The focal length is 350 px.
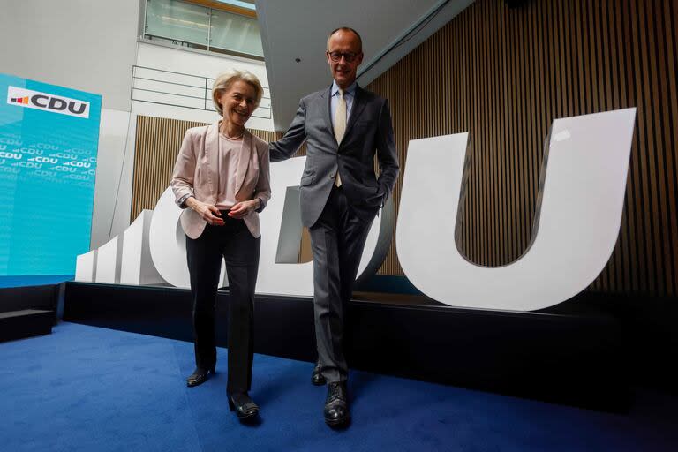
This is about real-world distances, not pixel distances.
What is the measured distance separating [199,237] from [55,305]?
2.81 metres

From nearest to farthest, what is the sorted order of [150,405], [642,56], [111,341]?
[150,405], [642,56], [111,341]

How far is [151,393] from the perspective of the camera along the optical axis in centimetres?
159

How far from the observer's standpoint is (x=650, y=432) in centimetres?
127

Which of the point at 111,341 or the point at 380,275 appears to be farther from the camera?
the point at 380,275

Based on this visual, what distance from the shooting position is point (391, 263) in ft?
15.2

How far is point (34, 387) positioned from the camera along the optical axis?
166cm

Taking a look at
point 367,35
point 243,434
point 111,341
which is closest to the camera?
point 243,434

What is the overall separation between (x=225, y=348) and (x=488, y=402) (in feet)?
5.66

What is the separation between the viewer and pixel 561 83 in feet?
8.79

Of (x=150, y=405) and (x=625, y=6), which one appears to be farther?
(x=625, y=6)

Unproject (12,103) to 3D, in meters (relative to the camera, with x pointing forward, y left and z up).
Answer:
(4.09, 3.85, 1.44)

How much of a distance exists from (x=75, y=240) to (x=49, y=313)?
1.80m

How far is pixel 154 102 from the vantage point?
663 centimetres

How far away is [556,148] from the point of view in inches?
67.4

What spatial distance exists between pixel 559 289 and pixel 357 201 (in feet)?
3.27

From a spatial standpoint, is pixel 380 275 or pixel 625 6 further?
pixel 380 275

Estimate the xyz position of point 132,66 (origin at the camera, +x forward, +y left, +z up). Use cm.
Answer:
(655, 389, 301)

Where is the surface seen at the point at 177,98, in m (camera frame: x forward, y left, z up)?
(6.93, 3.22, 2.55)

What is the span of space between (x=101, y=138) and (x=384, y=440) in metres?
6.90

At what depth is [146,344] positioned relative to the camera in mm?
2521

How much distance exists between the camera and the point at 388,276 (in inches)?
166

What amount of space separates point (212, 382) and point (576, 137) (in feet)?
7.03
